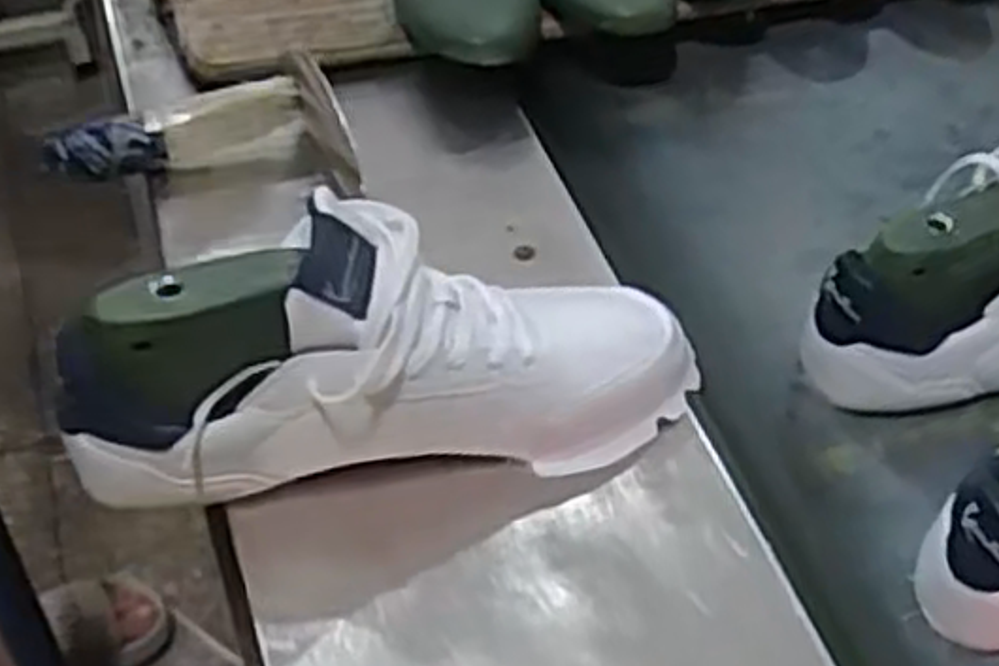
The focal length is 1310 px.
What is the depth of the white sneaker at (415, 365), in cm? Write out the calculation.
Edge pixels: (57, 369), (679, 321)
Physical span parallel to the image plane ~ 29.8 cm
Span in pixels = sqrt((679 - 57)**2 + (369 - 321)**2) = 624 px
Depth = focal length * physical span / span in pixels = 1310 * 29.8 / 624 = 62.6 cm
